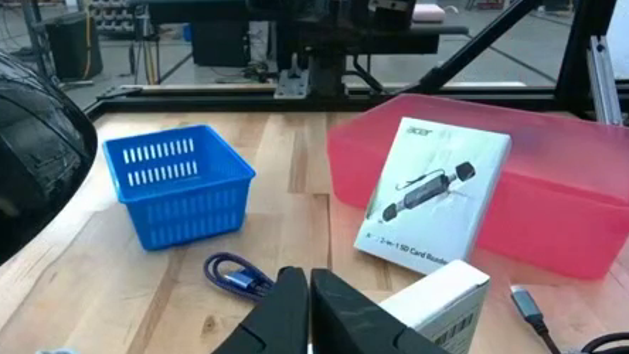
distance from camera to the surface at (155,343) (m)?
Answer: 0.314 m
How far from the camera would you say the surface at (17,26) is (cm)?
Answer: 350.2 cm
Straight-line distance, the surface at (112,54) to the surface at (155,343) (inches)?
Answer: 151.1 in
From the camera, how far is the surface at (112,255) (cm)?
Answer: 39.8 cm
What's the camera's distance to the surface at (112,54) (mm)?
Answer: 3650 mm
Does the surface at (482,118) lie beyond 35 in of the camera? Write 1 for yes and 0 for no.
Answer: 0
